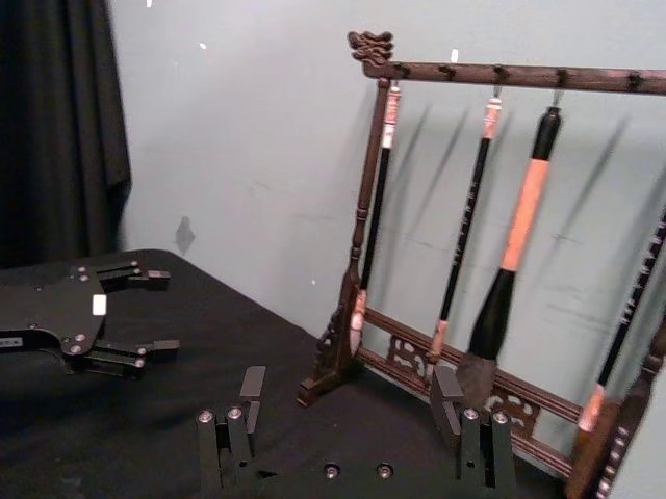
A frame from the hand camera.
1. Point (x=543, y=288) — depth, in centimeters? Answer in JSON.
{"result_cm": 35.6}
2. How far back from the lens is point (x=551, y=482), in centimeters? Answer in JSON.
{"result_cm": 36.5}
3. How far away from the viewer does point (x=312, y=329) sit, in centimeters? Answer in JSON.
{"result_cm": 56.5}
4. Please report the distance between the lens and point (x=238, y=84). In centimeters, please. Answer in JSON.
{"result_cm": 59.3}
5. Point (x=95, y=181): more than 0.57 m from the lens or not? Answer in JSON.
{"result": true}
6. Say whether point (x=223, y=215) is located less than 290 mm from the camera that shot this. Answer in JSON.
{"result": false}
